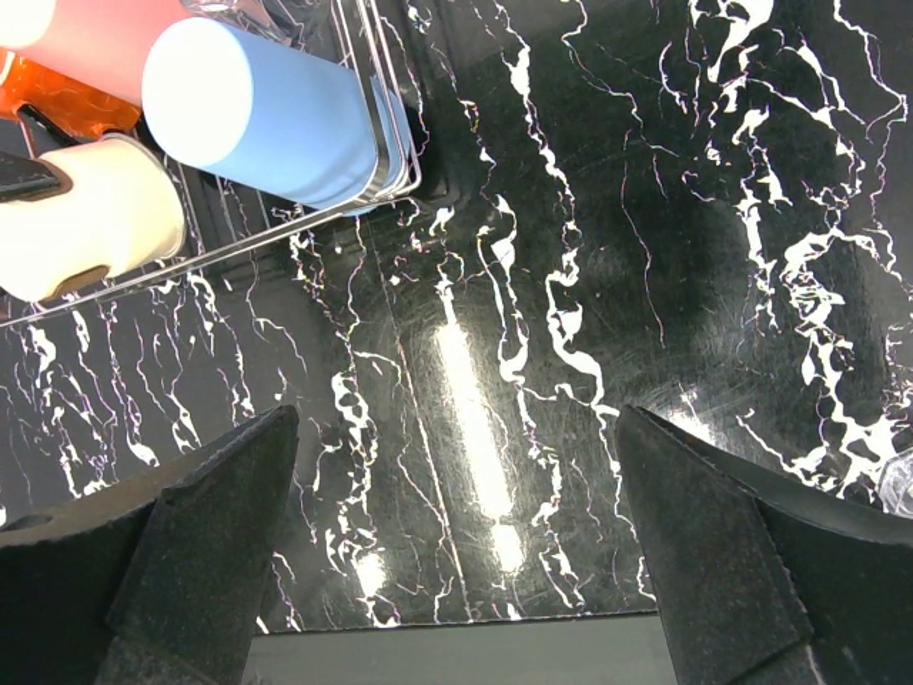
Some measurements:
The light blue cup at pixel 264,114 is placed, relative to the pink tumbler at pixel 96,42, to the right in this shot.
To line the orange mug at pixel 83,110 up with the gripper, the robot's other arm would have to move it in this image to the right.
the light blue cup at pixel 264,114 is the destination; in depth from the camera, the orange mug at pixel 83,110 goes closer
